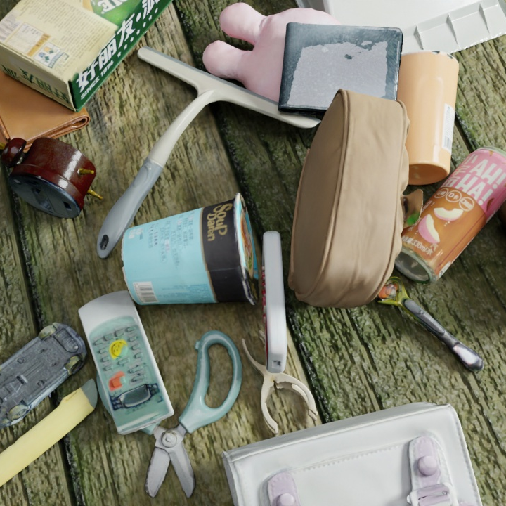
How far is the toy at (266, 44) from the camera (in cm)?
72.2
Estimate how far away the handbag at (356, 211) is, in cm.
61.2
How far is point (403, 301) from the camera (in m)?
0.62
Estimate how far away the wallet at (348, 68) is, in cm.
66.5
